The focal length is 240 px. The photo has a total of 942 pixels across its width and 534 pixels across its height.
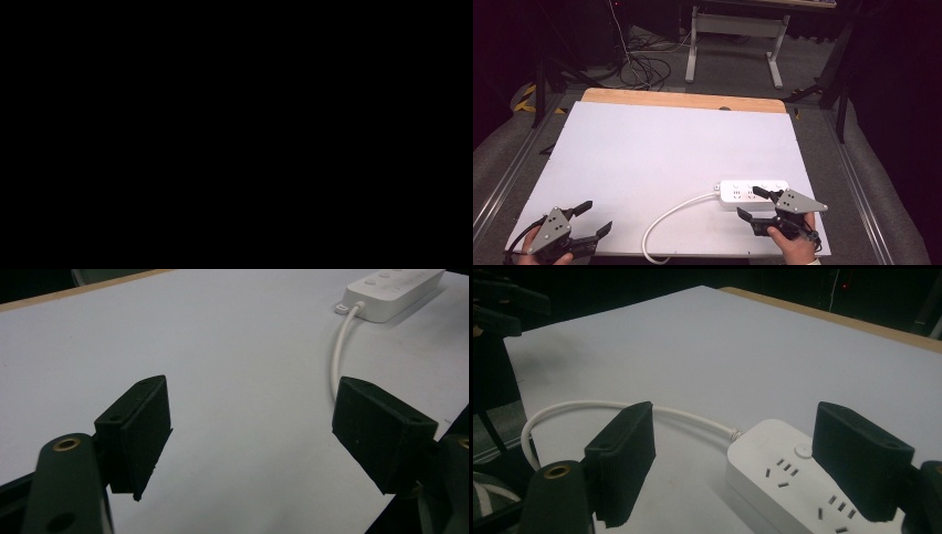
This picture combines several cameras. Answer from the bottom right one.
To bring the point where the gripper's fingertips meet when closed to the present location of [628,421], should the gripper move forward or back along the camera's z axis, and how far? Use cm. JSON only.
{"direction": "back", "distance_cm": 3.1}

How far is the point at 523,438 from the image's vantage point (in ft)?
0.86

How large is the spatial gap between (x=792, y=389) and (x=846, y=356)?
126mm

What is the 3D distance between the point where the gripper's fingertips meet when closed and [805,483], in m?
0.10

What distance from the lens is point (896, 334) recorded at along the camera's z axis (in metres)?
0.43

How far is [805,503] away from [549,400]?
31.4 centimetres

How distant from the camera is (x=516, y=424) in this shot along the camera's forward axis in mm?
1409

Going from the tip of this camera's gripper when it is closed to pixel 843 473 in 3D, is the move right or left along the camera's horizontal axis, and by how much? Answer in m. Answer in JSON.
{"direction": "right", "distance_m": 0.039}

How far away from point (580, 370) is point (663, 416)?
17.8cm

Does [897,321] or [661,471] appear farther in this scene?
[897,321]

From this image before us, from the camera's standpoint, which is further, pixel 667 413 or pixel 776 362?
pixel 776 362

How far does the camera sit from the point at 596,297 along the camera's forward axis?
0.95m

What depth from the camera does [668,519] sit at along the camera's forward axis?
0.18 metres

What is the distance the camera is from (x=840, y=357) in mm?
355

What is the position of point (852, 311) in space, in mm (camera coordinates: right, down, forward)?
(1000, -617, 1637)

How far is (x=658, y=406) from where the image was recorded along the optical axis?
268mm

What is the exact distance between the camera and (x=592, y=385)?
0.33 metres

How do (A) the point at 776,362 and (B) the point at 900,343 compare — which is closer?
(A) the point at 776,362

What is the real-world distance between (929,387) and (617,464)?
0.38 meters

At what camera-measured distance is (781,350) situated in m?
0.38

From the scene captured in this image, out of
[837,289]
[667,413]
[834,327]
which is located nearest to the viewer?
[667,413]

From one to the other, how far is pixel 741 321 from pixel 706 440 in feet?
1.05

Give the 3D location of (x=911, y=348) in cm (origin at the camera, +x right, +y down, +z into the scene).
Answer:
(31.3, -8.0, 36.5)

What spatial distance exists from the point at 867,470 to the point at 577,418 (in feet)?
0.94

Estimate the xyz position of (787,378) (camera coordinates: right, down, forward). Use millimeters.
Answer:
(108, -30, 321)

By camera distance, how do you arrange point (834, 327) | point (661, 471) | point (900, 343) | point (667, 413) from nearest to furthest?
1. point (661, 471)
2. point (667, 413)
3. point (900, 343)
4. point (834, 327)

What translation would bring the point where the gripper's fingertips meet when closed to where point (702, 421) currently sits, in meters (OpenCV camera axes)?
(-0.013, 0.013, 0.129)
